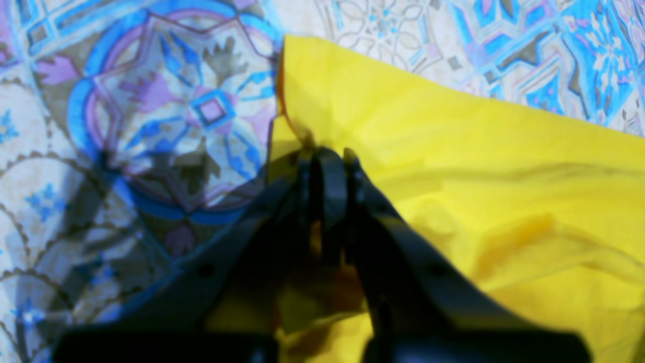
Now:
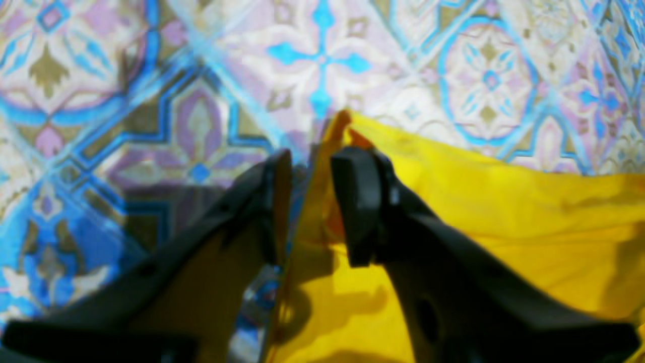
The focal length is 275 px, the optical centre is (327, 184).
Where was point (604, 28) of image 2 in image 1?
out of view
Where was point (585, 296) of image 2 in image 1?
out of view
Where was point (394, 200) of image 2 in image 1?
on the gripper
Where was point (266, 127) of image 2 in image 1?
hidden
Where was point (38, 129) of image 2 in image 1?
[173, 226]
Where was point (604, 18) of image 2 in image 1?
out of view
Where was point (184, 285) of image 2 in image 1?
on the gripper
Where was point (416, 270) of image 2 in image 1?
on the gripper
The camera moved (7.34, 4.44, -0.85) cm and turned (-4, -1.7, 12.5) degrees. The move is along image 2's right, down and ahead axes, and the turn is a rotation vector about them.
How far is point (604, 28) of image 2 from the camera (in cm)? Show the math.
Same point in image 1: out of view, so can't triangulate
Estimated depth ≈ 23.1 cm
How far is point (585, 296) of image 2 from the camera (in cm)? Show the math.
Same point in image 1: out of view, so can't triangulate
Estimated depth ≈ 21.0 cm
